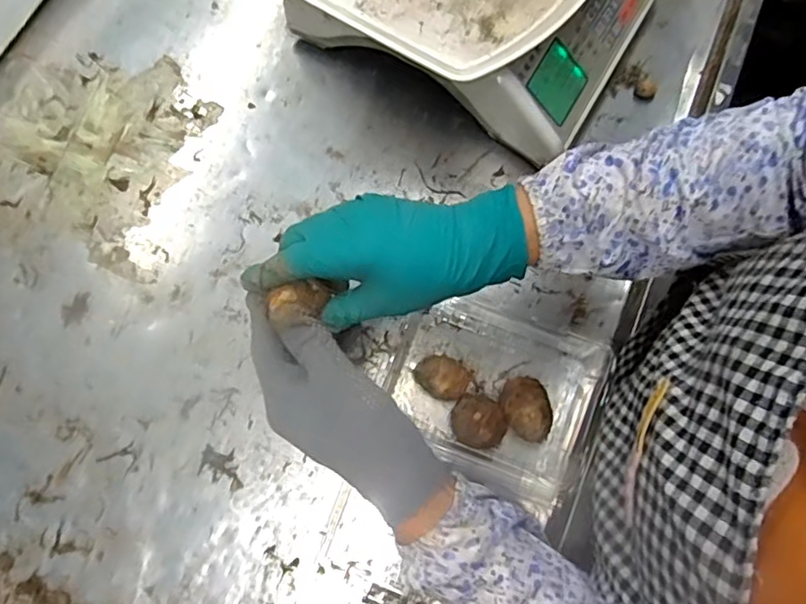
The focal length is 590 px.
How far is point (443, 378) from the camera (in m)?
0.486
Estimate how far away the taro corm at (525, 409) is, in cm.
49.1
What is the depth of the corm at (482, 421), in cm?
49.2
